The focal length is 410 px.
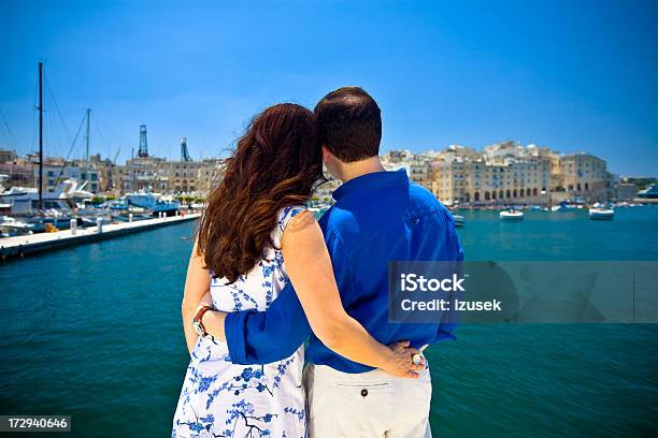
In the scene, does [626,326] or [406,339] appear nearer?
[406,339]

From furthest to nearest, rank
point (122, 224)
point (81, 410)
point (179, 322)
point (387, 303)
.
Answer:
point (122, 224) → point (179, 322) → point (81, 410) → point (387, 303)

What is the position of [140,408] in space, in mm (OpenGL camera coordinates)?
(-2067, -2079, -4543)

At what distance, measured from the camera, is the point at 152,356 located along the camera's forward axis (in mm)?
6148

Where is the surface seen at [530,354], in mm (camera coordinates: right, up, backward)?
(3165, -2135, -6512)

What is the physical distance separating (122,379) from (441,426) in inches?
154

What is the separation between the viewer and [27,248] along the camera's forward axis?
16.2 metres

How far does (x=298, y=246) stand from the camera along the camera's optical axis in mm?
1024

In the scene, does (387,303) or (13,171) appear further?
(13,171)

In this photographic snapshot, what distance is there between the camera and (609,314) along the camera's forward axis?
9.55 feet

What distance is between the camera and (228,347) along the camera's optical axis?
1136mm

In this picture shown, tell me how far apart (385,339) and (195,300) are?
60 cm

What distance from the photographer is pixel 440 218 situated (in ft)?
4.11

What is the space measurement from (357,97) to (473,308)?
41.8 inches

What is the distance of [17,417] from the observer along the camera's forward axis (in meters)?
4.21

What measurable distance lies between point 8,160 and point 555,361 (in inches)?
3855

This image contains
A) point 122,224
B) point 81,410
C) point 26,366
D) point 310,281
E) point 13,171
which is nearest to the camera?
point 310,281

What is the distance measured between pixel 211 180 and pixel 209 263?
0.91ft

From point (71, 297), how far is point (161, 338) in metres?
4.60

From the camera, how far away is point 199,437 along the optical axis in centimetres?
119

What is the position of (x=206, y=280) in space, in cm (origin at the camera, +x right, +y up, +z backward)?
(-38, -19, -128)

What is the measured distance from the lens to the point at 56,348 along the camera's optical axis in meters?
6.52
